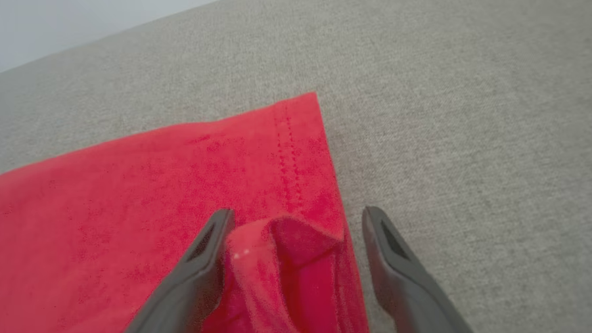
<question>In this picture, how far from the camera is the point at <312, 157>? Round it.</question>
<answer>Roughly 5 inches.</answer>
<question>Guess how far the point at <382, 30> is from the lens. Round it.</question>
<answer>Roughly 8 inches.</answer>
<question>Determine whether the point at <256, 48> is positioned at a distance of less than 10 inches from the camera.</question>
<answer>Yes.</answer>
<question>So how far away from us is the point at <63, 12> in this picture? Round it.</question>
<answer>Roughly 18 inches.</answer>
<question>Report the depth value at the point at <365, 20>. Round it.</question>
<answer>Roughly 8 inches.</answer>
